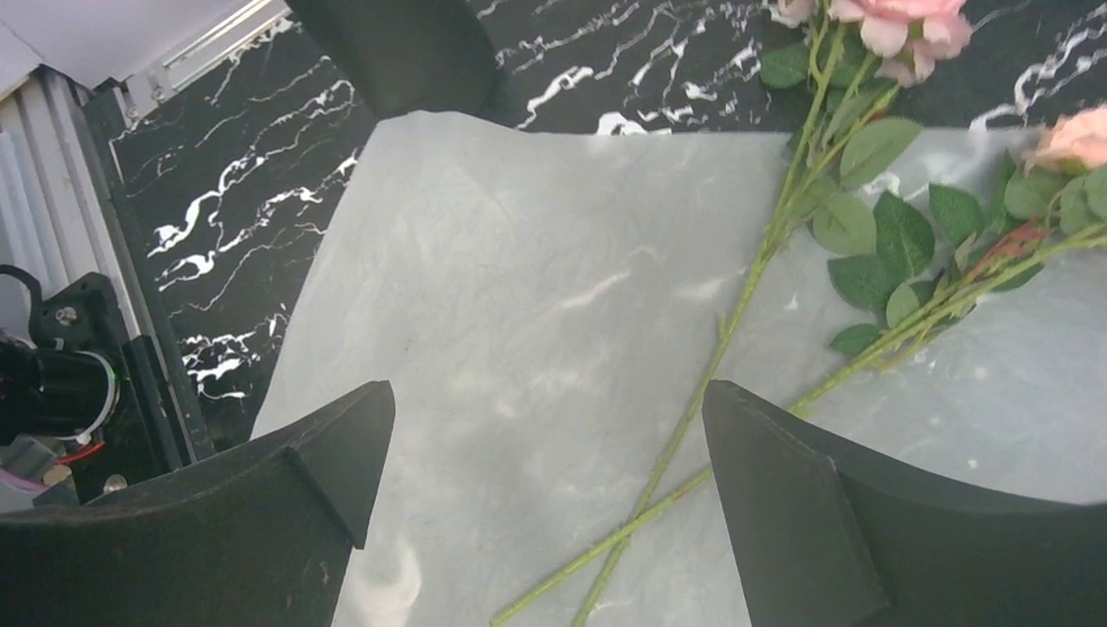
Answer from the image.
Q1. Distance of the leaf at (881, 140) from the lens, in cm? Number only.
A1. 32.3

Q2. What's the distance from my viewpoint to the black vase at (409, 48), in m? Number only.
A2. 0.335

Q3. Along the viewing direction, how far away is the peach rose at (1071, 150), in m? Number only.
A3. 0.281

